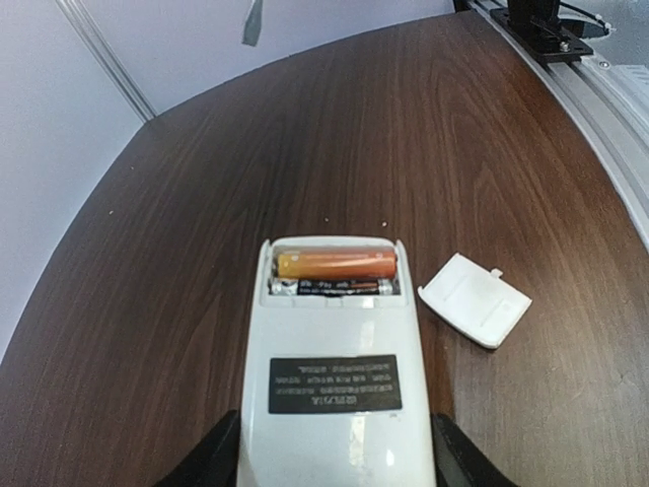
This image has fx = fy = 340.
Report x, y, z in cm for the orange battery, relative to the camera, with axes x right, y up, z backward.
[-0.1, -0.3, -11.9]
